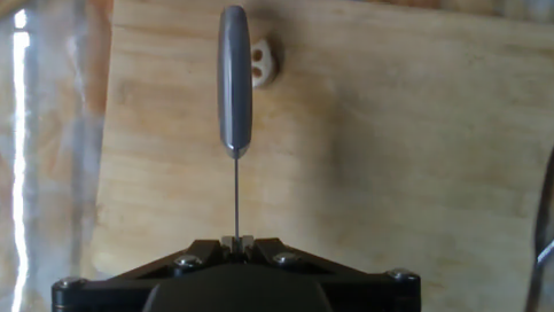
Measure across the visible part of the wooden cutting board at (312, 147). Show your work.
Physical size ≈ 32.9 cm
Edge pixels: (106, 122), (543, 176)
Apparent size = sqrt((543 - 106)^2 + (176 - 122)^2) = 440 px
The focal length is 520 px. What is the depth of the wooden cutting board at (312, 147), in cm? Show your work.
Distance from the camera = focal length * physical size / apparent size = 520 * 32.9 / 440 = 38.9 cm
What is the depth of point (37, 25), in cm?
42.5
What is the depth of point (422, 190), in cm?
38.6
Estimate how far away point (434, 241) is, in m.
0.39
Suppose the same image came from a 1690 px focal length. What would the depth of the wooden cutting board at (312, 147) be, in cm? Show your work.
Distance from the camera = focal length * physical size / apparent size = 1690 * 32.9 / 440 = 126.4 cm
